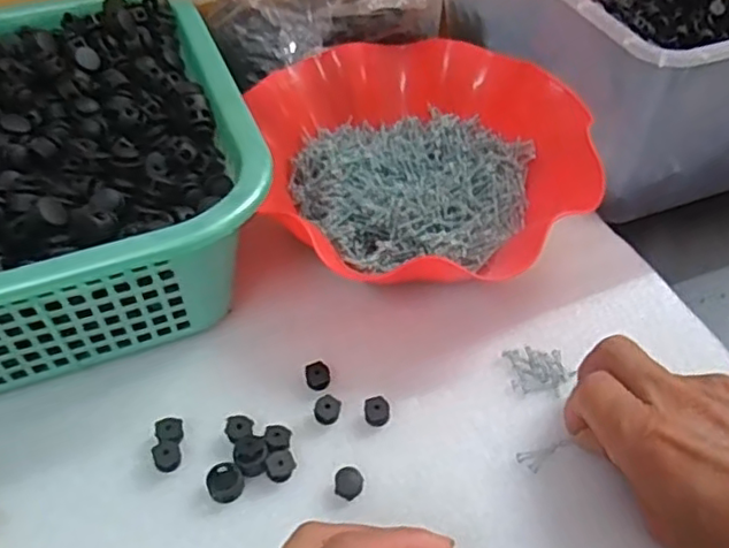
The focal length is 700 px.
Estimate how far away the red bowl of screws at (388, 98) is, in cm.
46.2
